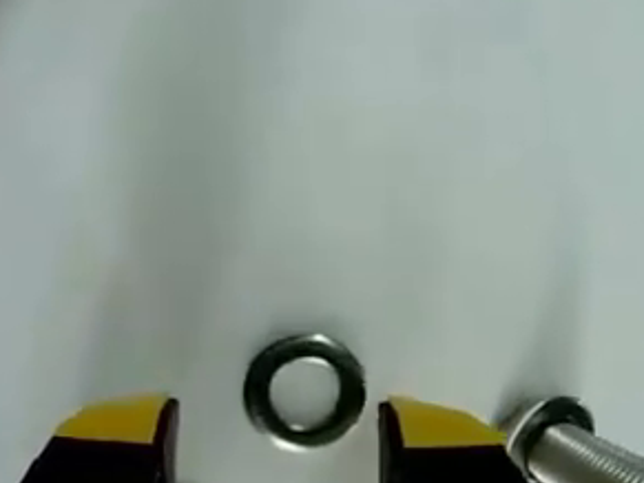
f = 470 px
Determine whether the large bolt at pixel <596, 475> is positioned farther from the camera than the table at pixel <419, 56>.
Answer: No.
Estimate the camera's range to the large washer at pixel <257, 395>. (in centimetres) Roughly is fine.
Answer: I'd estimate 13 centimetres.
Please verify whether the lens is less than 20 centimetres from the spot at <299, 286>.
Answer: Yes.
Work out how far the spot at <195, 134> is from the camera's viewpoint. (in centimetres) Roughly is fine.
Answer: It's 14 centimetres away.
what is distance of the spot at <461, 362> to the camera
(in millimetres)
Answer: 139 millimetres.
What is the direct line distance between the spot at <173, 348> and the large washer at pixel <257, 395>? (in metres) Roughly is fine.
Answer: The distance is about 0.03 metres.
